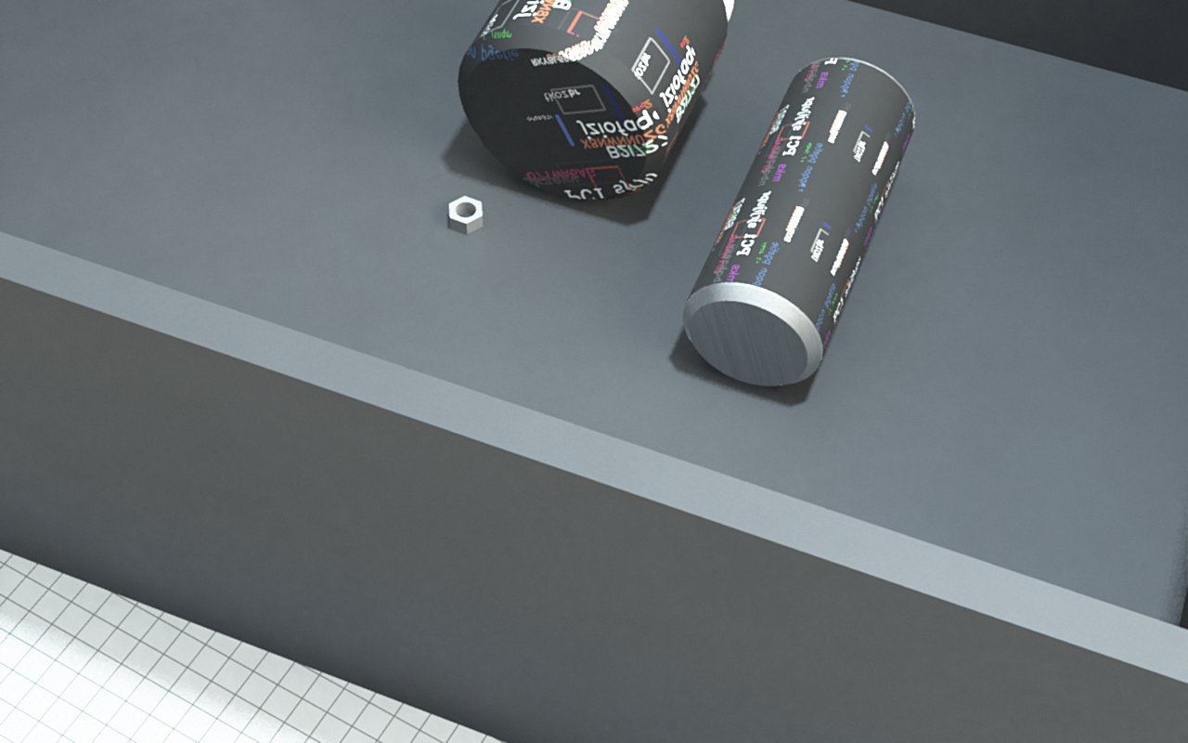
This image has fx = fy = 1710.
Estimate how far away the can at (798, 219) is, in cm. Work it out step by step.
Actual size ≈ 5.2 cm
Endpoints: (739, 191), (865, 250)
Size in pixels = √((865 − 739)² + (250 − 191)²) = 139 px
Depth = focal length × actual size / size in pixels = 1710 × 5.2 / 139 = 64.0 cm
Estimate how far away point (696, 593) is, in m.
0.43
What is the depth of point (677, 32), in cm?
65.1
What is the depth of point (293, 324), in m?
0.65
